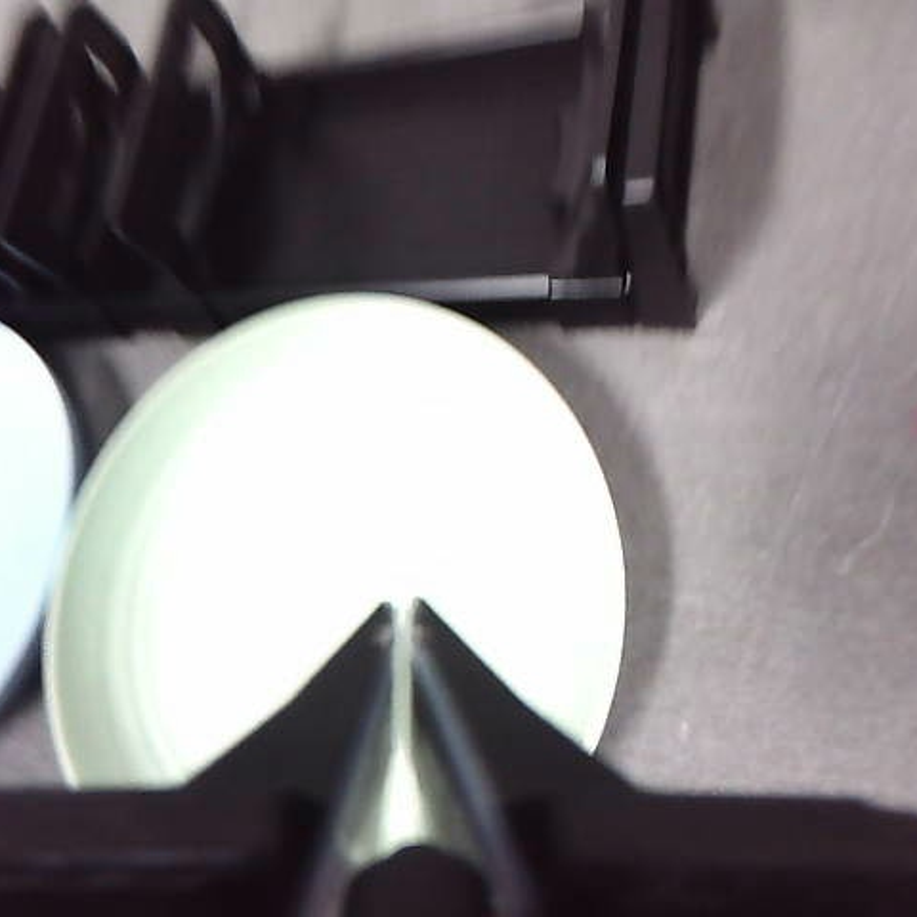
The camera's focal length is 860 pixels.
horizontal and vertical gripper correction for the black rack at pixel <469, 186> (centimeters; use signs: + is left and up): (-2.4, 5.1)
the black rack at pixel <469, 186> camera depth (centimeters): 31.2
